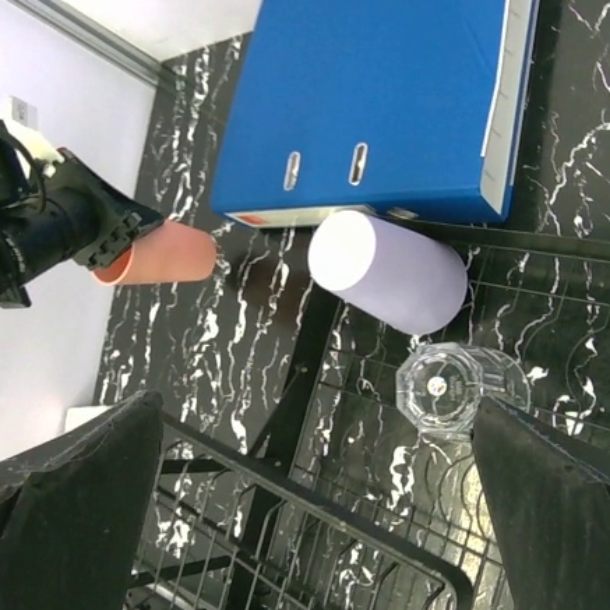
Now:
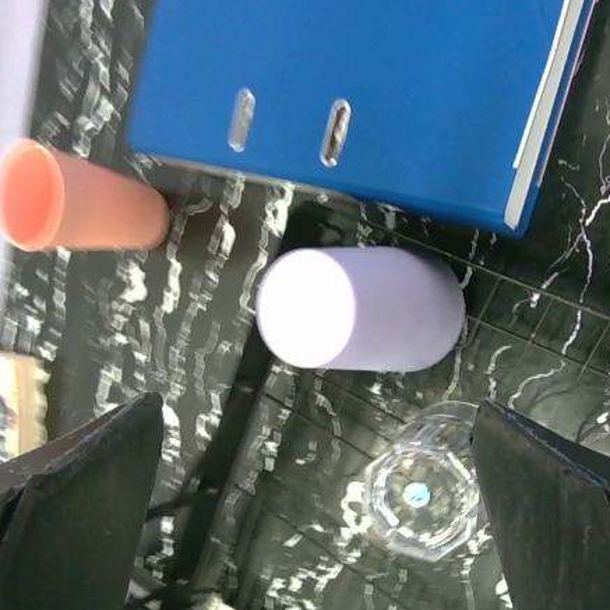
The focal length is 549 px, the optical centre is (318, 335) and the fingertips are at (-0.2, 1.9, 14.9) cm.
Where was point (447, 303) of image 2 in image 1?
[453, 272]
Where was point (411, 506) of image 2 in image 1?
[433, 394]
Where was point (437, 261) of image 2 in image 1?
[444, 245]
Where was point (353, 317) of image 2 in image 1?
[375, 246]
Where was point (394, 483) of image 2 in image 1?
[419, 378]
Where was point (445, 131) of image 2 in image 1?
[433, 144]
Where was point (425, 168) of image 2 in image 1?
[420, 169]
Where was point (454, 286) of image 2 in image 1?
[459, 265]
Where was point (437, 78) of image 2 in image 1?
[423, 113]
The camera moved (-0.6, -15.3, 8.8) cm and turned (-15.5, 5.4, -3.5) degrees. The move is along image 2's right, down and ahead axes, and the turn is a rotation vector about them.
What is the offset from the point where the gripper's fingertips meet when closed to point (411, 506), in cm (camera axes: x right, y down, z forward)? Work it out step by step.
Same point in image 1: (433, 394)
Lens distortion: small
With the camera's turn undone = (433, 394) rotated by (15.5, -5.4, 3.5) degrees = (381, 250)
Parallax in y = 250 - 506 = -256 px
Pixels from centre = 250 - 335 = -85 px
Depth = (focal length * move down - pixels from centre * move ahead) / parallax = (549 * (-15.3) - (-85) * 8.8) / (-256) = (-8399.7 - (-748)) / (-256) = -7651.7 / (-256) = 29.9 cm
Right of the camera = (x - centre x) * depth / focal length = (411 - 318) * 29.9 / 549 = 5.1 cm
Down from the camera = (y - centre y) * depth / focal length = (506 - 335) * 29.9 / 549 = 9.3 cm
Offset = (right, down, depth) - fingertips = (5.1, 9.3, 29.9) - (-0.2, 1.9, 14.9) = (5.3, 7.4, 15.0) cm
Between the fingers? no
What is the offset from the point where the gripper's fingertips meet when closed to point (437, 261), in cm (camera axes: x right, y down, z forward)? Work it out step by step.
Same point in image 1: (444, 245)
Lens distortion: small
With the camera's turn undone = (444, 245) rotated by (15.5, -5.4, 3.5) degrees = (409, 92)
Parallax in y = 92 - 261 = -169 px
Pixels from centre = 92 - 335 = -243 px
Depth = (focal length * move down - pixels from centre * move ahead) / parallax = (549 * (-15.3) - (-243) * 8.8) / (-169) = (-8399.7 - (-2138.4)) / (-169) = -6261.3 / (-169) = 37.0 cm
Right of the camera = (x - centre x) * depth / focal length = (437 - 318) * 37.0 / 549 = 8.0 cm
Down from the camera = (y - centre y) * depth / focal length = (261 - 335) * 37.0 / 549 = -5.0 cm
Offset = (right, down, depth) - fingertips = (8.0, -5.0, 37.0) - (-0.2, 1.9, 14.9) = (8.2, -6.9, 22.1) cm
Between the fingers? no
